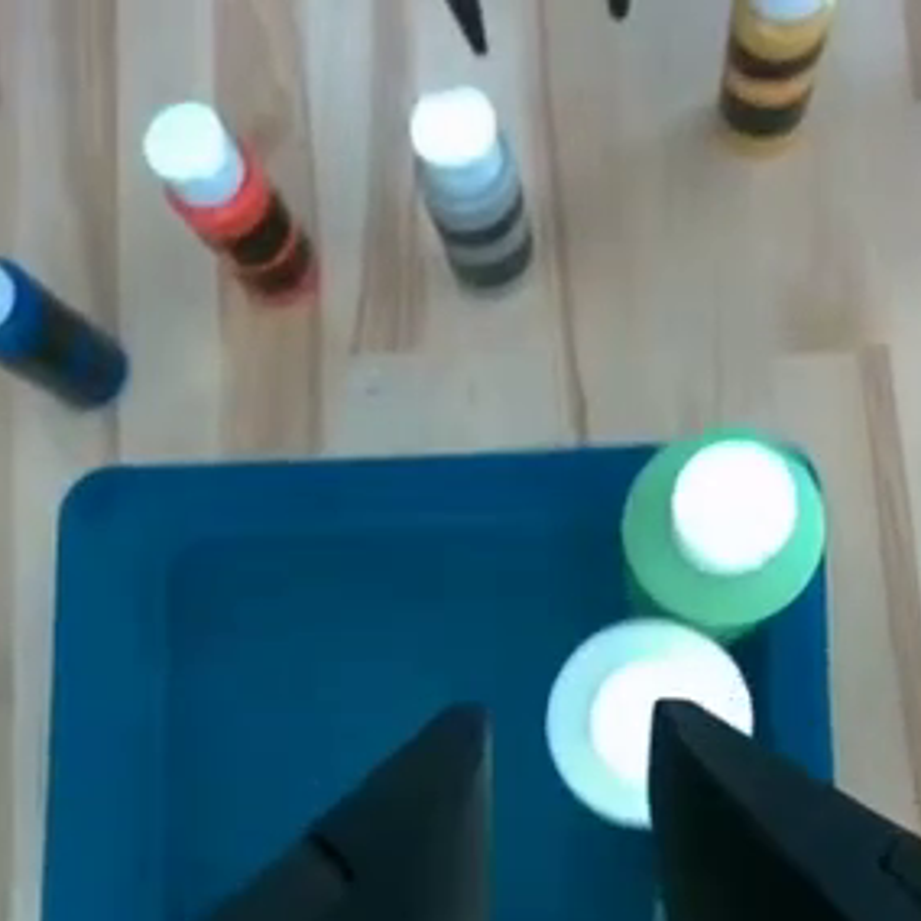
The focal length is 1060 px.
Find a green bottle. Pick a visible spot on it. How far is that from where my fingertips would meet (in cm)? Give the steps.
Where the fingertips would meet: at (591, 758), depth ~ 10.9 cm
Green bottle: at (724, 530), depth ~ 23.3 cm
Forward = object depth - fingertip depth = 23.3 - 10.9 = 12.4 cm
Right of the fingertips ~ 4.1 cm
Down from the fingertips ~ -2.9 cm
Distance = sqrt(forward**2 + right**2 + down**2) = sqrt(12.4**2 + 4.1**2 + (-2.9)**2) = 13.4 cm
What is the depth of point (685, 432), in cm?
40.5
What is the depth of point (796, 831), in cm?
7.5
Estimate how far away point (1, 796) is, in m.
0.418
